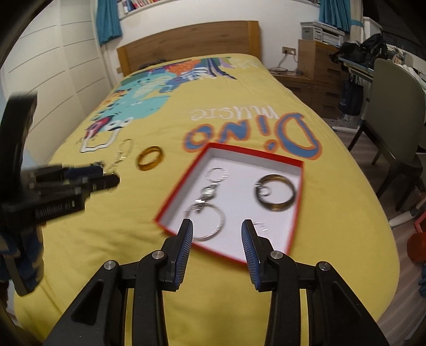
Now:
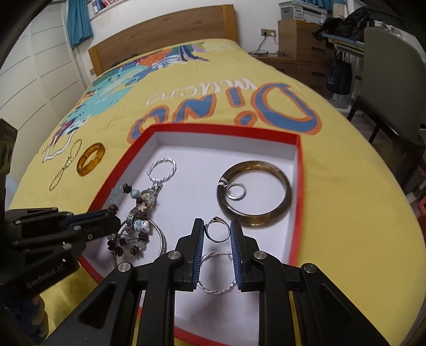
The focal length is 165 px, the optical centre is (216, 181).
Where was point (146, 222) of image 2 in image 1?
[211, 205]
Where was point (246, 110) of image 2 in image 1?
[271, 139]
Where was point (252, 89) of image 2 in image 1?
[275, 119]
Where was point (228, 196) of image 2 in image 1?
[260, 193]
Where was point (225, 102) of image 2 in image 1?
[256, 129]
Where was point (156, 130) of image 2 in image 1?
[210, 146]
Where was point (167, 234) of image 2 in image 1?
[224, 212]
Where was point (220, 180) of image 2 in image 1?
[256, 184]
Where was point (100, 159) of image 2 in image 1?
[161, 160]
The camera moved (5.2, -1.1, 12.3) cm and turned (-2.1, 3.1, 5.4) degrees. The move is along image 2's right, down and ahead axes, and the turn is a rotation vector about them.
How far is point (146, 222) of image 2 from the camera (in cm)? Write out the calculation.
In image 1: (211, 205)
Lens distortion: too large to triangulate
Depth by eye ≈ 15.7 cm
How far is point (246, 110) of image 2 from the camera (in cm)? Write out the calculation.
In image 1: (271, 139)
Lens distortion: too large to triangulate
Depth by eye ≈ 25.3 cm
